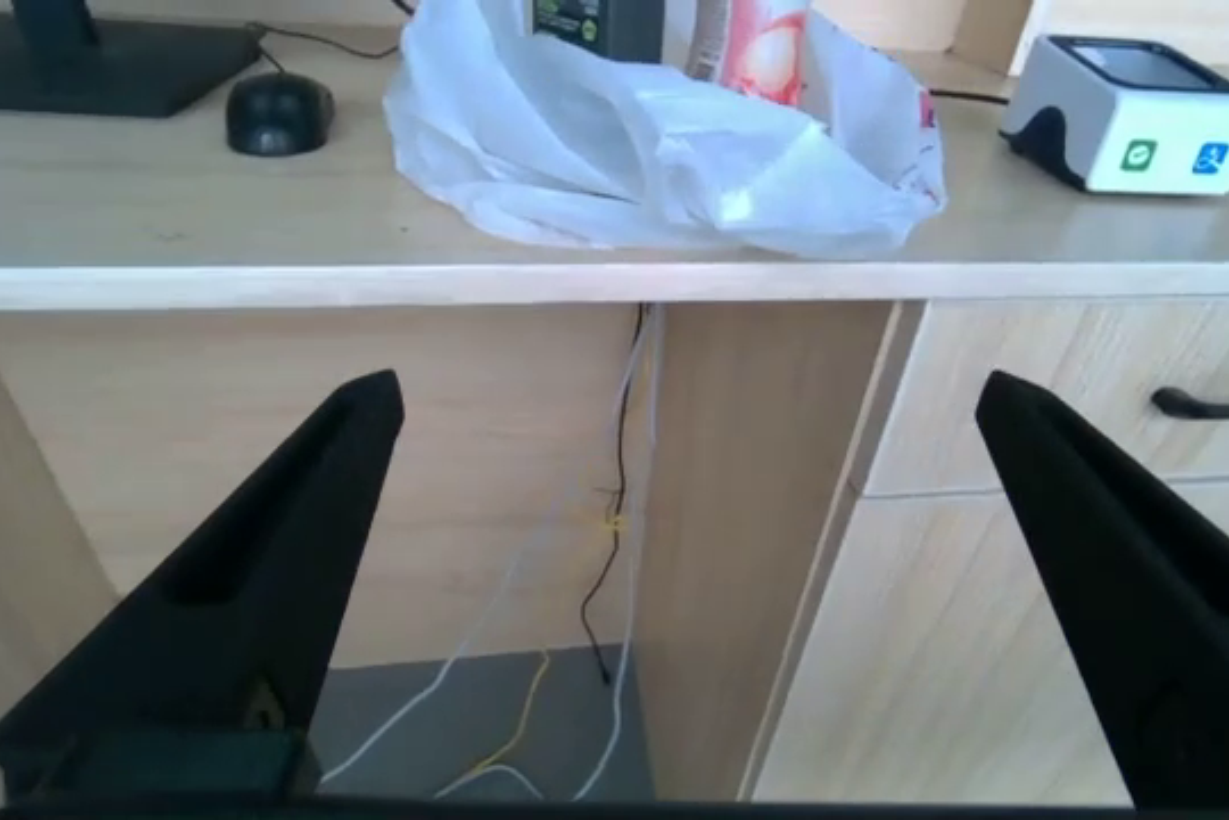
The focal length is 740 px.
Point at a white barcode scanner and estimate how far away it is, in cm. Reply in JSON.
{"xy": [1129, 117], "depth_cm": 40.5}
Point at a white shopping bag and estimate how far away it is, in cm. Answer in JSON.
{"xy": [588, 151], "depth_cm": 29.0}
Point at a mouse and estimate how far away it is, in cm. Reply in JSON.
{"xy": [281, 103], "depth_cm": 38.3}
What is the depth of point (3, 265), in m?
0.28
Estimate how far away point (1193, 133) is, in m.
0.41
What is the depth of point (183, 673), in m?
0.07
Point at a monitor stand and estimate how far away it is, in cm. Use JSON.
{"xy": [62, 64], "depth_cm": 45.4}
